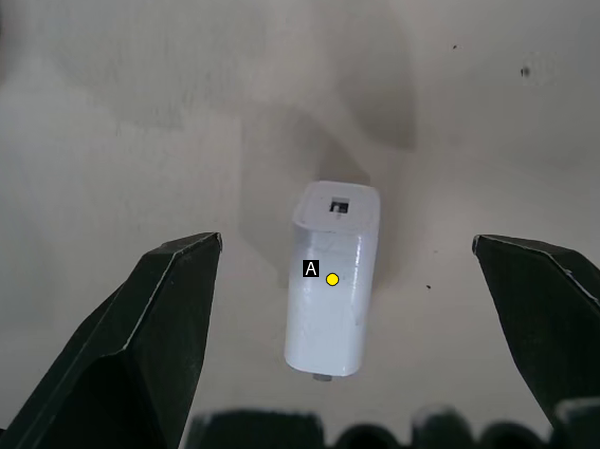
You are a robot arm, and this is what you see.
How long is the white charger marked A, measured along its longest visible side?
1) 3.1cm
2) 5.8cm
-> 2)
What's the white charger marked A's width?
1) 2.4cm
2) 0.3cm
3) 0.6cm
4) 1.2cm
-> 1)
